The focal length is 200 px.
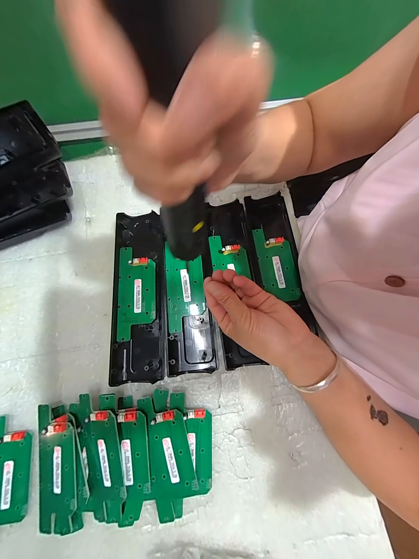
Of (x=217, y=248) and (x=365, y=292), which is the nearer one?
(x=365, y=292)

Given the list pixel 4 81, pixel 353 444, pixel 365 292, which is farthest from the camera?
pixel 4 81

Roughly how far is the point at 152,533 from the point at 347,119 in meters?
0.513

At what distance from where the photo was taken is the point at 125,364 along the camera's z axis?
271 millimetres

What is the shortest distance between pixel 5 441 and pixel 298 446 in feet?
1.226

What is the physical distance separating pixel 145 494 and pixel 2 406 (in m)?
0.223

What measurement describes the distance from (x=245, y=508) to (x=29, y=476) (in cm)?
27.4

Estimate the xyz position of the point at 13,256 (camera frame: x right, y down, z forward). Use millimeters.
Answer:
(-313, -36, 313)

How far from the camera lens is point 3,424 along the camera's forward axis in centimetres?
25.8

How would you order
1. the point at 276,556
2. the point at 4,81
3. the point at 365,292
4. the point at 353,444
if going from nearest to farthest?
the point at 365,292 → the point at 353,444 → the point at 276,556 → the point at 4,81

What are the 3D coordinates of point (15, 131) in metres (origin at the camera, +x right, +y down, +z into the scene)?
(-0.302, -0.230, 0.305)

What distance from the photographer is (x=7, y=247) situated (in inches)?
12.40

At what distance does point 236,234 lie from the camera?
317 millimetres

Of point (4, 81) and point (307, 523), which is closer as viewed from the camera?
point (307, 523)

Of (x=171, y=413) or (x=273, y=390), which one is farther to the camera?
(x=273, y=390)

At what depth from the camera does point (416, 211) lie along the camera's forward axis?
0.133 meters

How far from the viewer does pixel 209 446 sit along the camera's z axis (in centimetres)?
25.0

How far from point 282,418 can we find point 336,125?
357mm

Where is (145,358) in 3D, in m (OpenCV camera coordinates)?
(-0.091, 0.112, 0.277)

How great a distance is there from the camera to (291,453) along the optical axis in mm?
252

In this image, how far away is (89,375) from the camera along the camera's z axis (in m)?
0.274

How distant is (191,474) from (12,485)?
0.222 metres

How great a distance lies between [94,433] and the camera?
0.237 metres
